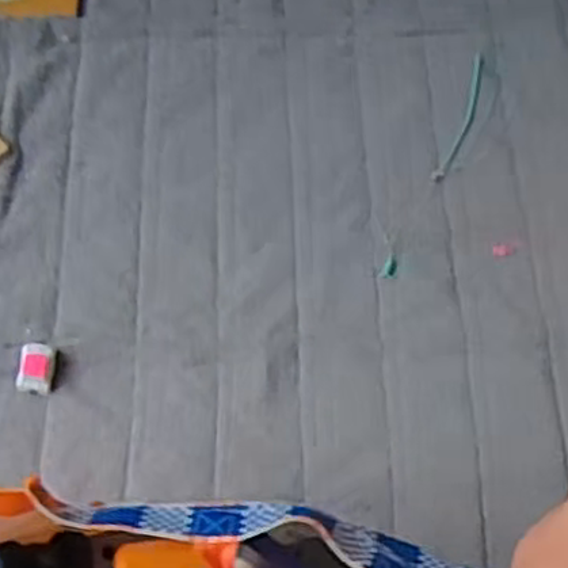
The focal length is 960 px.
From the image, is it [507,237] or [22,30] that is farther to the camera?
[22,30]

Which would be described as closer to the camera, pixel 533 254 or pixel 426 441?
pixel 426 441

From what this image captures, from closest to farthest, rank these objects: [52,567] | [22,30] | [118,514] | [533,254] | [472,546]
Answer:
[118,514] < [52,567] < [472,546] < [533,254] < [22,30]

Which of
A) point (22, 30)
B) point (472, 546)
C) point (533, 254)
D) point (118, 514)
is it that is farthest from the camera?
point (22, 30)

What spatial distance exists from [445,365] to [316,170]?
0.244 meters

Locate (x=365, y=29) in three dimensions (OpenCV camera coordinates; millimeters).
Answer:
(88, -272, 1066)

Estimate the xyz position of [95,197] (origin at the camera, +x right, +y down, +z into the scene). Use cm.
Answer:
(-18.5, -8.4, 96.2)

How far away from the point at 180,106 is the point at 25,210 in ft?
0.654

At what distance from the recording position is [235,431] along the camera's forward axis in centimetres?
82.3

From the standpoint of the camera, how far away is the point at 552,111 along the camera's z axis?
992 mm

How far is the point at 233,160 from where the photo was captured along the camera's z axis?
0.984m

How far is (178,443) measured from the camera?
82.0 cm

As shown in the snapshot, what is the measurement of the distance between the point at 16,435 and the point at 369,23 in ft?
1.892

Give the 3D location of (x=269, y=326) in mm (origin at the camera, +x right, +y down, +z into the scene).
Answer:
(-13, 39, 876)

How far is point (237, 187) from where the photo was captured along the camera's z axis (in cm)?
96.9

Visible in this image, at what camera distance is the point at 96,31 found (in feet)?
3.473

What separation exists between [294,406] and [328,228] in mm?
192

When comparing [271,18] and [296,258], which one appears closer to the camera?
[296,258]

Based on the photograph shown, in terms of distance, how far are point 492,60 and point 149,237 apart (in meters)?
0.398

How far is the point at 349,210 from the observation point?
940 millimetres

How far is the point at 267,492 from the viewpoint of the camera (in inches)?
31.54

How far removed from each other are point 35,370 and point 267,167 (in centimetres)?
30.7

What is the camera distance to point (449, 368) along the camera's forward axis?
33.65 inches
